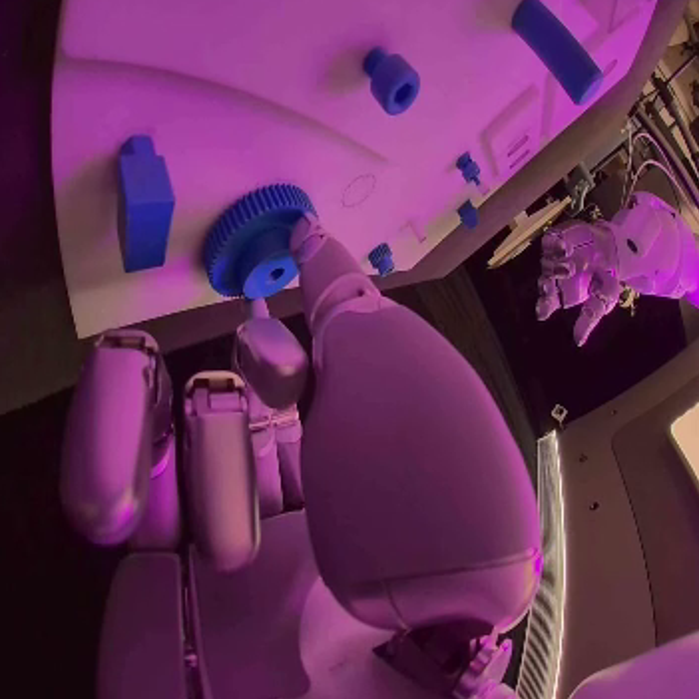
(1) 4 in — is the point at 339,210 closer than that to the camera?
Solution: No
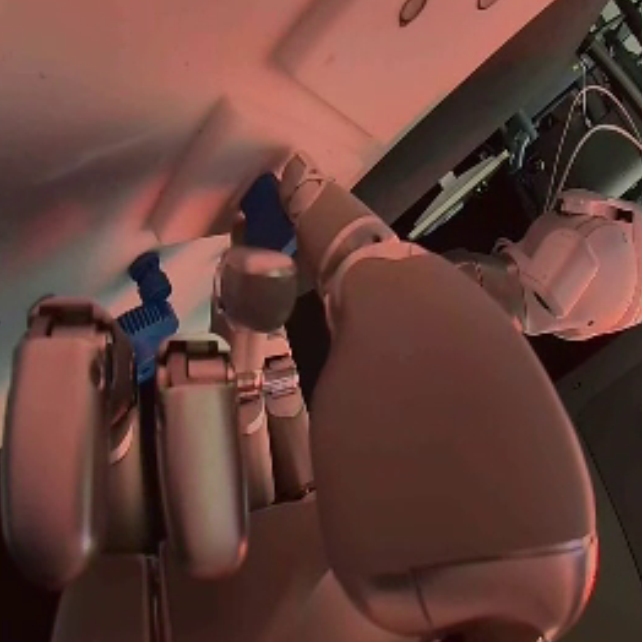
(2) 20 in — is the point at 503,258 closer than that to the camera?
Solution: Yes
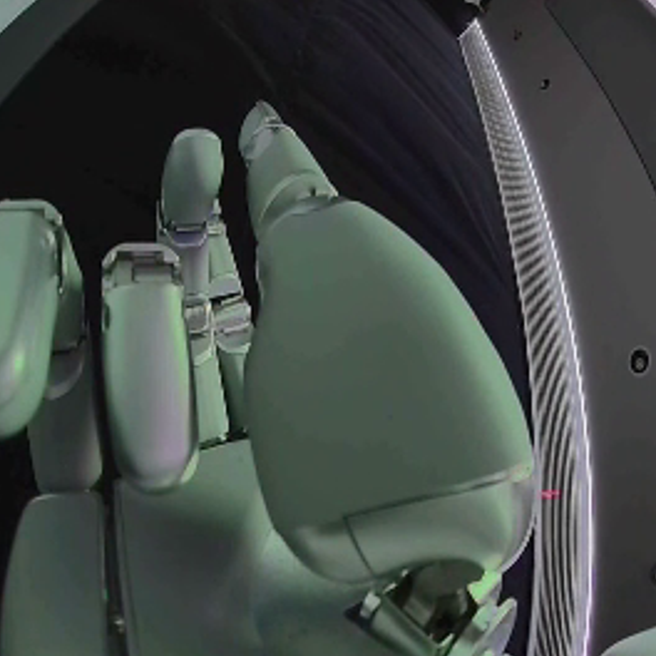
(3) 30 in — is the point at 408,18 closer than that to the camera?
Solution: No
